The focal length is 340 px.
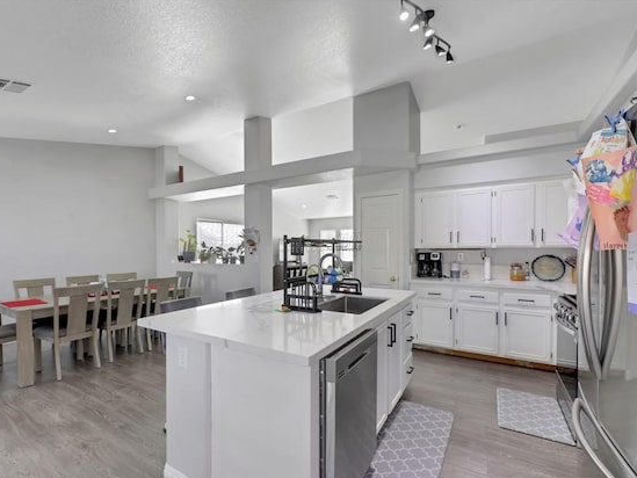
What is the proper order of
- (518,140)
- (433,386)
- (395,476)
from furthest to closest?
(518,140) → (433,386) → (395,476)

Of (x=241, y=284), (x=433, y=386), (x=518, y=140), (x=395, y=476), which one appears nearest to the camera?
(x=395, y=476)

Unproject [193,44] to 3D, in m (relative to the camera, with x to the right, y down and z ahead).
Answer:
(-1.11, -1.72, 2.97)

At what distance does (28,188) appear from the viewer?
4874 millimetres

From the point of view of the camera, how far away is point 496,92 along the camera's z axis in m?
4.46

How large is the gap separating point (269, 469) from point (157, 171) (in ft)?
19.7

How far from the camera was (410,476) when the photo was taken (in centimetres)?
203

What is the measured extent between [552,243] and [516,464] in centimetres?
253

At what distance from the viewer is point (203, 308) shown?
7.63 ft

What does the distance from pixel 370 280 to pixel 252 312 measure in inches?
102

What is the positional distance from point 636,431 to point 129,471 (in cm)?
246

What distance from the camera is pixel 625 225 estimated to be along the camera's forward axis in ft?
3.85

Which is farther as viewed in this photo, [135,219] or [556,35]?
[135,219]

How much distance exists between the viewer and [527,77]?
412 cm

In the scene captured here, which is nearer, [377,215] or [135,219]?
[377,215]

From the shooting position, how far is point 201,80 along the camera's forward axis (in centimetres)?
371

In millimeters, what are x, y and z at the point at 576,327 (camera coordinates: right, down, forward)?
(1580, 548, 2166)

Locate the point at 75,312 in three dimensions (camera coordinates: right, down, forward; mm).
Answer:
(-2631, 799, 3565)

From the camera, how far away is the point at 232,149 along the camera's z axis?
24.2ft

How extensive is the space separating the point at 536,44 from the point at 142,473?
4.85 metres

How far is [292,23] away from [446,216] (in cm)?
283

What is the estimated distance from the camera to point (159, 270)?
628 cm

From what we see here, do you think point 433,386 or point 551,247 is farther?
point 551,247
